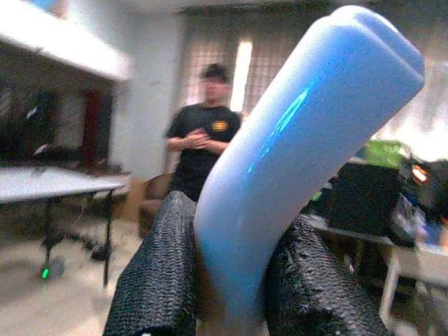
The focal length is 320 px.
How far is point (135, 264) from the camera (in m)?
0.067
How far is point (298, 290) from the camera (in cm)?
6.2
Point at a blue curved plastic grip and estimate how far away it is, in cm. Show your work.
Pixel: (352, 71)
Opposite edges: (211, 279), (389, 23)
Size in pixels = √((389 - 211)² + (279 - 23)²) = 312 px
Real size ≈ 6.6 cm
Depth = focal length · real size / size in pixels = 320 · 6.6 / 312 = 6.8 cm
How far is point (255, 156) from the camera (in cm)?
6.8
